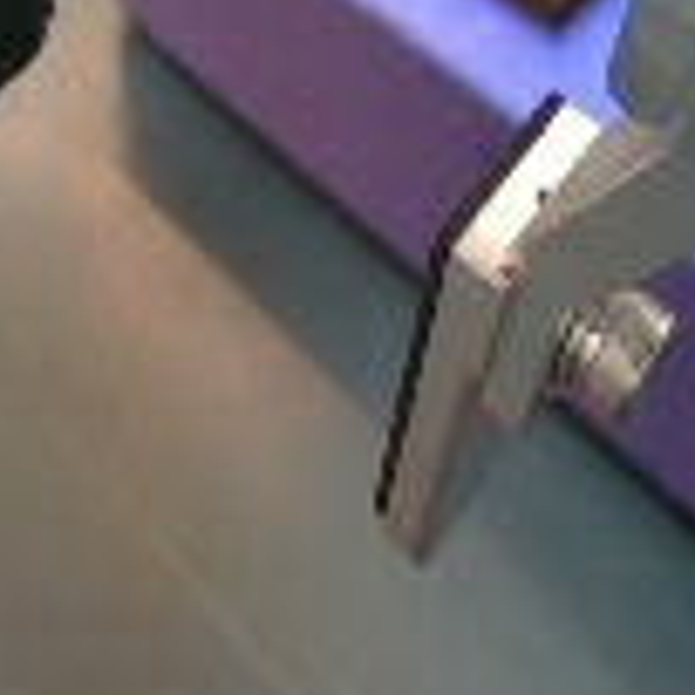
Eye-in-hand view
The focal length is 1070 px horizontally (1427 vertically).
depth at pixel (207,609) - 24.1cm
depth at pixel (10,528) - 24.3cm
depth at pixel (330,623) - 24.4cm
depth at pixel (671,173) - 10.2cm
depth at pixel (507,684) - 24.4cm
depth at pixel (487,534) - 26.3cm
